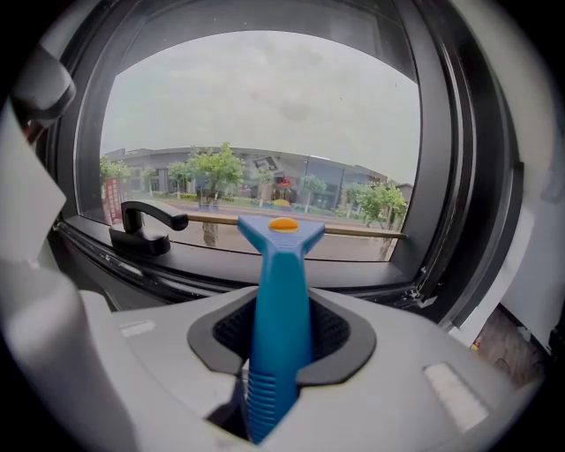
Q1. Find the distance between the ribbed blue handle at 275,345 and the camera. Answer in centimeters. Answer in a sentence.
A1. Relative to the camera, the ribbed blue handle at 275,345 sits at a depth of 4.7 cm.

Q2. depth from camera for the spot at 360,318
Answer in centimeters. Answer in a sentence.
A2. The range from the camera to the spot at 360,318 is 4.1 cm.

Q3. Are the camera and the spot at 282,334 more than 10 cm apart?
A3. no

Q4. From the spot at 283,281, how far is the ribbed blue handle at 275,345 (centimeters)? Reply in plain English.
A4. Straight-line distance, the spot at 283,281 to the ribbed blue handle at 275,345: 3.0 cm.

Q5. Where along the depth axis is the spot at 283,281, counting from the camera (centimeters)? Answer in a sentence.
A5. The spot at 283,281 has a depth from the camera of 6.1 cm.

